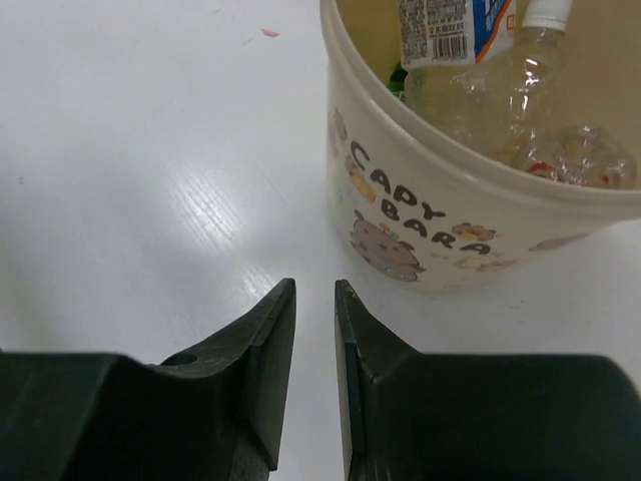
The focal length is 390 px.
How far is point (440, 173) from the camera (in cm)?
17.5
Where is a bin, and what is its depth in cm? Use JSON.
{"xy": [401, 200], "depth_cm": 22.3}
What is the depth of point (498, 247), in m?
0.22
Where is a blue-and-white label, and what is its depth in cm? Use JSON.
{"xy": [451, 24], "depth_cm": 23.0}
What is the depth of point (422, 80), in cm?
26.4
